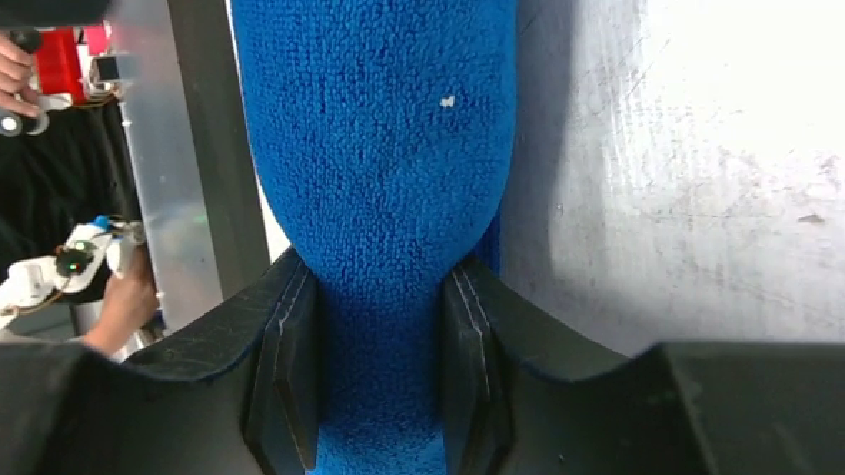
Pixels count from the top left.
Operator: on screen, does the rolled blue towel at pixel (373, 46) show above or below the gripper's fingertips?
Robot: above
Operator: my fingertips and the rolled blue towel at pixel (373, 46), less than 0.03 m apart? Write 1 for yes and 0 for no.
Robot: 0
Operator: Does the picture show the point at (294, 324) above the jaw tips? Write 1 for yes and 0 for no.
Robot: 0
